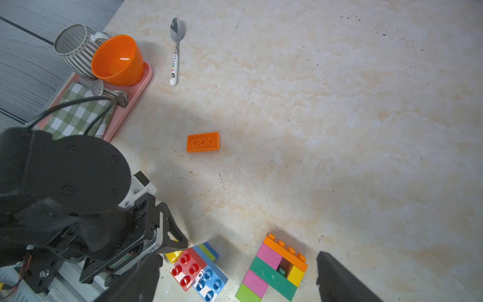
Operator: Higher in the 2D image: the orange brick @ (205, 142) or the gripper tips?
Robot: the orange brick @ (205, 142)
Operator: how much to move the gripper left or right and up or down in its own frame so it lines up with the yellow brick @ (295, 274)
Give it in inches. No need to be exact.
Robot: right: 3 inches, then down: 5 inches
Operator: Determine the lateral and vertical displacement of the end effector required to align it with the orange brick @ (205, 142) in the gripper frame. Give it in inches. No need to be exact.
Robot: left: 3 inches, then down: 1 inch
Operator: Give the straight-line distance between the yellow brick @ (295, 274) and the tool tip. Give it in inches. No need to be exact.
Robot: 7 inches
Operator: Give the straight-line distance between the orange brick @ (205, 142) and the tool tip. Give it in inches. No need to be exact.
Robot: 10 inches
